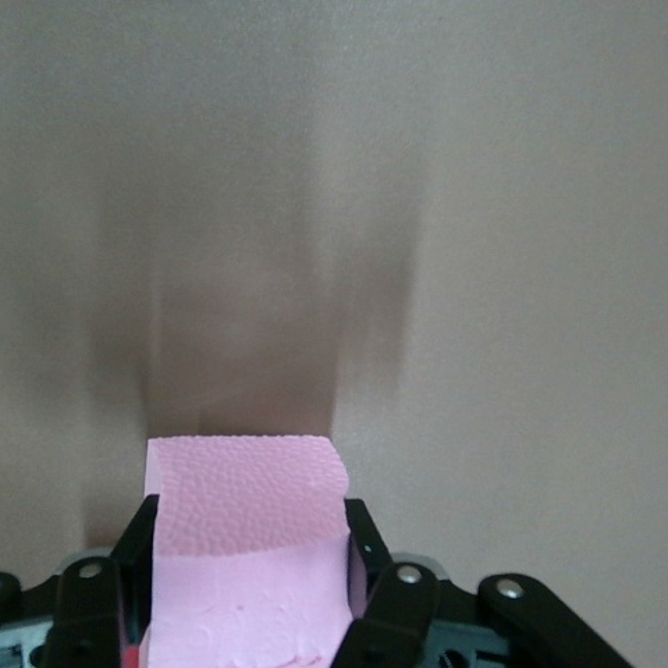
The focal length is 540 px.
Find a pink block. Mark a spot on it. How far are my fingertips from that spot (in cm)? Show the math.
Where the fingertips would meet: at (255, 544), depth ≈ 16.4 cm
Pink block: at (252, 535), depth ≈ 13.0 cm
Forward = object depth − fingertip depth = 13.0 − 16.4 = -3.4 cm
Right of the fingertips ≈ 0.1 cm
Down from the fingertips ≈ -1.5 cm
Straight-line distance = √(forward² + right² + down²) = √((-3.4)² + 0.1² + (-1.5)²) = 3.7 cm
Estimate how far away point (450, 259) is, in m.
0.171
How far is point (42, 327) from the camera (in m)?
0.167
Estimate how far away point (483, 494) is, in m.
0.195
